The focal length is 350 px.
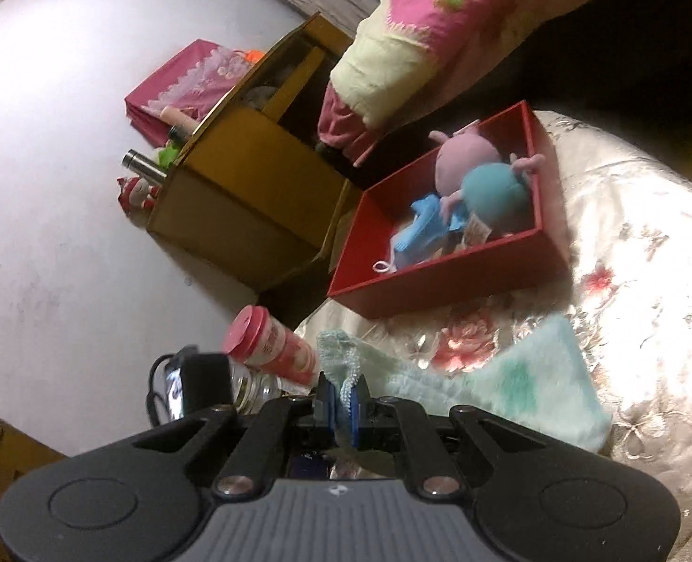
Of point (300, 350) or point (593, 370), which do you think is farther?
point (300, 350)

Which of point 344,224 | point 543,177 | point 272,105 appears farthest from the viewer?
point 272,105

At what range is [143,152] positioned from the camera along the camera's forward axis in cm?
119.6

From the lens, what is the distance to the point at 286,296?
1.341m

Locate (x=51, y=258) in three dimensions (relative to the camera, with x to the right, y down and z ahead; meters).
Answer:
(-0.997, -0.093, 0.876)

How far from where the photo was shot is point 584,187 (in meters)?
0.279

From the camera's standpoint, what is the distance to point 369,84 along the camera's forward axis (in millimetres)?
507

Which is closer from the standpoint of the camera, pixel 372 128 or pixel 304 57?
pixel 372 128

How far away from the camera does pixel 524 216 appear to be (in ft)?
0.915

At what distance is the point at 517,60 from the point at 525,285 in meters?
0.373

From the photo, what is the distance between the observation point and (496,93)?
465 millimetres

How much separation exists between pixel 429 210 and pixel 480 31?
0.992ft

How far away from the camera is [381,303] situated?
408mm

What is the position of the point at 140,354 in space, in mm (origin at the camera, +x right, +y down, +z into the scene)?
(-696, 240, 1023)

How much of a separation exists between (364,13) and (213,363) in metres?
2.830

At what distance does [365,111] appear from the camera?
21.43 inches

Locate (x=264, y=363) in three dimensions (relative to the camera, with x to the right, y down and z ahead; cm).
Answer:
(-10.3, 10.3, 42.5)

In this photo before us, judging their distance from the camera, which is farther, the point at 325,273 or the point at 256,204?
the point at 325,273

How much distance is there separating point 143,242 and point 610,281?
1.318m

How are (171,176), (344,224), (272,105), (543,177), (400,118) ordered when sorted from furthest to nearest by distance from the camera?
1. (272,105)
2. (171,176)
3. (344,224)
4. (400,118)
5. (543,177)

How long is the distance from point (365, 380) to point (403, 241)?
0.266m

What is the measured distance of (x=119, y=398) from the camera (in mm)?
928

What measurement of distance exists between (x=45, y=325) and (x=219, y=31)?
75.07 inches
